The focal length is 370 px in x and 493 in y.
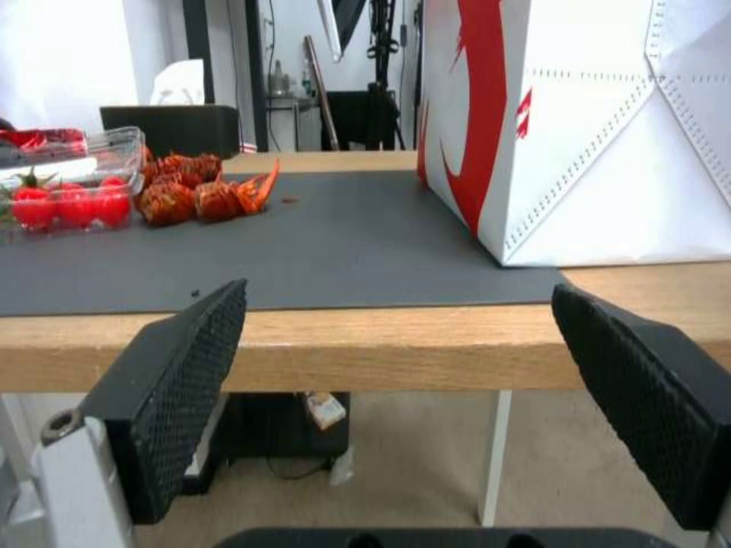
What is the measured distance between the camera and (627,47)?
230mm

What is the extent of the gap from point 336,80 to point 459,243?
2.719m

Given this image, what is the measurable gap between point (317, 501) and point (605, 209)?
41.37 inches

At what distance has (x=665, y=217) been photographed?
0.259 meters

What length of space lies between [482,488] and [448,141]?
91.1 cm

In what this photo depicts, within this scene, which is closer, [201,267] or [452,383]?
[452,383]

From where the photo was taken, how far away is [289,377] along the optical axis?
0.191 meters

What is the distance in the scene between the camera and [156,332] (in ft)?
0.287

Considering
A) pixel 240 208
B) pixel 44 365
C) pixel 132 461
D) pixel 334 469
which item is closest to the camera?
pixel 132 461

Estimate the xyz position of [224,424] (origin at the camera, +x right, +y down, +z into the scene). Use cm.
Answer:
(-49.9, 39.1, 128.1)

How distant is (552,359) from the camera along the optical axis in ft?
0.617

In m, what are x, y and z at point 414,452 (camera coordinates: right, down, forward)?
(0.160, 0.453, 1.253)

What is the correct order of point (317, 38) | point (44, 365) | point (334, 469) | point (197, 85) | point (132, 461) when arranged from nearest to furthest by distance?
point (132, 461) → point (44, 365) → point (197, 85) → point (334, 469) → point (317, 38)

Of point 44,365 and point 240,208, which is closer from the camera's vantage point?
point 44,365

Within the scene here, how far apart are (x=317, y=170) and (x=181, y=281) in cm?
39.9

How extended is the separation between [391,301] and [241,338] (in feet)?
0.286

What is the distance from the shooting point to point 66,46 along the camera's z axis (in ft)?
2.403

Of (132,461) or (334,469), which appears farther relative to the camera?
(334,469)

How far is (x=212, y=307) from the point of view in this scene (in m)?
0.097

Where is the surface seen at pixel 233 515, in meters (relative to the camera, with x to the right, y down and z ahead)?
(-0.387, 0.521, 1.058)

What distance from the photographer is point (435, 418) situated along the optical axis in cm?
138.0

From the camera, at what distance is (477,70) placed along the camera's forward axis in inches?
10.86

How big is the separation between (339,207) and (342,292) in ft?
0.617
